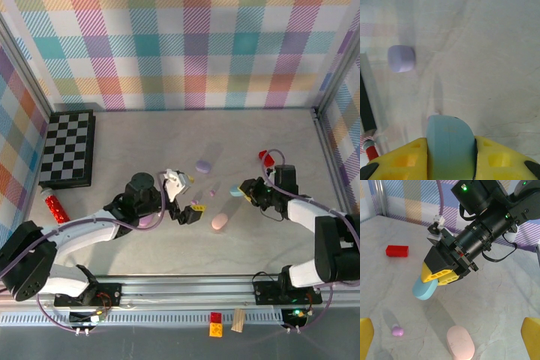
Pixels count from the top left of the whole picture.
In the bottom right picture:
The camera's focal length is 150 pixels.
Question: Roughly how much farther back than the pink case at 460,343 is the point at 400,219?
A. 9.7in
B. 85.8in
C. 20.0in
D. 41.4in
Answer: C

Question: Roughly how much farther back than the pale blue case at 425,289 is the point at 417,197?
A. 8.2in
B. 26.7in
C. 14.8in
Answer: C

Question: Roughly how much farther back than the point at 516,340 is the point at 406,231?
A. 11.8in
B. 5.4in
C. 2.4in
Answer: A

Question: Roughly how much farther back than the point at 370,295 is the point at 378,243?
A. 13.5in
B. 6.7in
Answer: B

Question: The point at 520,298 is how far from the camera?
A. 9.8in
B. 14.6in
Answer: B

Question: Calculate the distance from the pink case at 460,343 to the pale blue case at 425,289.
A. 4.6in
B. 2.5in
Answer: A

